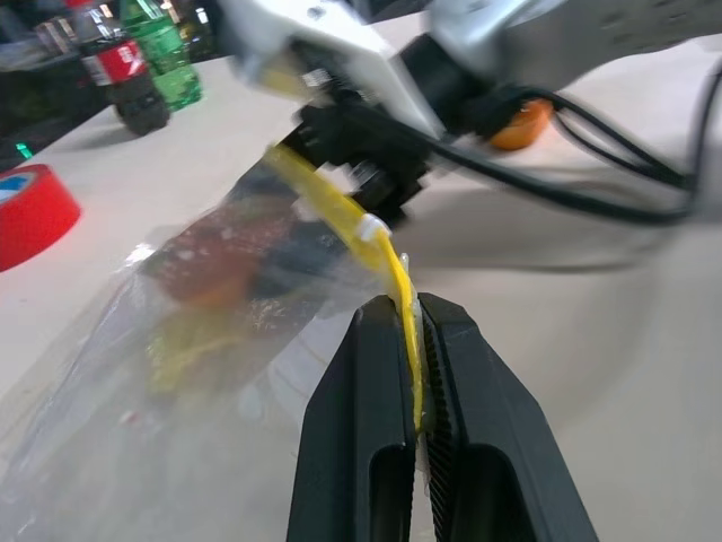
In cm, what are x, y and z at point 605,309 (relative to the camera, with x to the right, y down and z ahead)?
(9.4, 1.3, 17.1)

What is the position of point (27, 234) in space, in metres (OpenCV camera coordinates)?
(-0.279, -0.035, 0.369)

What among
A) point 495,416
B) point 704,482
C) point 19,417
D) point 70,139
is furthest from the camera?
point 70,139

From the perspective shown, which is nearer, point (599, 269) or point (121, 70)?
point (599, 269)

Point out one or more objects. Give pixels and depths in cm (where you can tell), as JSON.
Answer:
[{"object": "clear plastic bag", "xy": [169, 339]}, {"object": "yellow zip strip", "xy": [385, 254], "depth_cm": 10.1}]

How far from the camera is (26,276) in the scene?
34.9cm

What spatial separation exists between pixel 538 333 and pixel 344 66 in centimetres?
12.3

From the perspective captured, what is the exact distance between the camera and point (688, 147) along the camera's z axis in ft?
0.722

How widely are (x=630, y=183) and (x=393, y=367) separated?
202mm

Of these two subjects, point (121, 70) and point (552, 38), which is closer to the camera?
point (552, 38)

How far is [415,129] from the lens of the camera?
6.63 inches

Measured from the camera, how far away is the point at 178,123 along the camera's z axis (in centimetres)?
53.7

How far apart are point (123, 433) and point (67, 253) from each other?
9.05 inches

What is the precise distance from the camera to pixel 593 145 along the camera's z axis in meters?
0.247

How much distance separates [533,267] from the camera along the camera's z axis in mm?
196

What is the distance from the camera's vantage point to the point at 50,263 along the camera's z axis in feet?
1.156

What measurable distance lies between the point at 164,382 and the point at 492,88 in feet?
0.659

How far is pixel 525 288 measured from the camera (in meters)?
0.190
